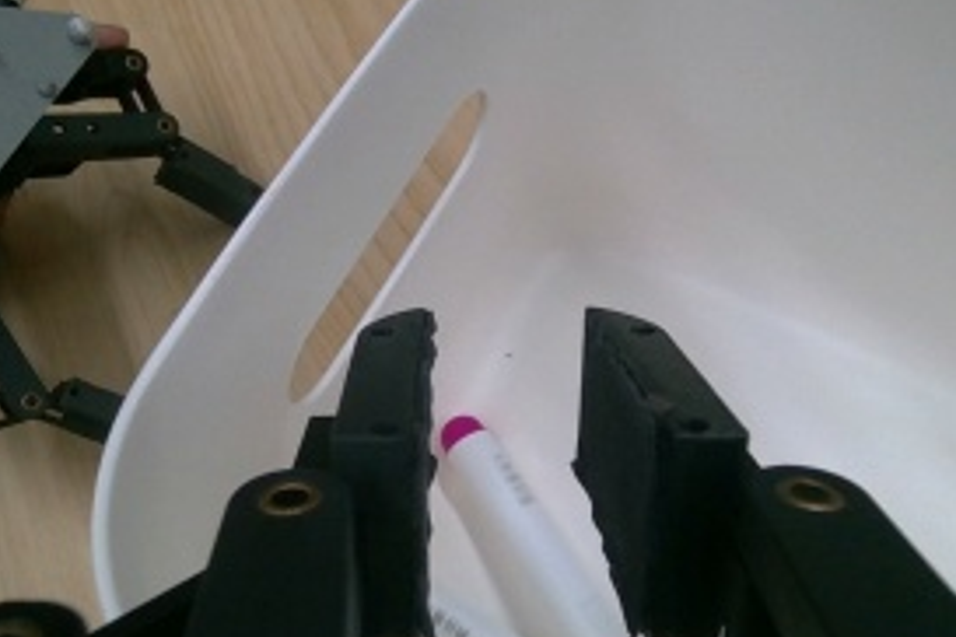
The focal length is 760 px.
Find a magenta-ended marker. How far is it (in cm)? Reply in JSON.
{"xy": [565, 624], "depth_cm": 21.5}
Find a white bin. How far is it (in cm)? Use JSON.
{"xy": [828, 155], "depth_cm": 20.3}
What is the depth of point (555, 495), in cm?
23.8
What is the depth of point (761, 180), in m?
0.223
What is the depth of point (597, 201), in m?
0.257
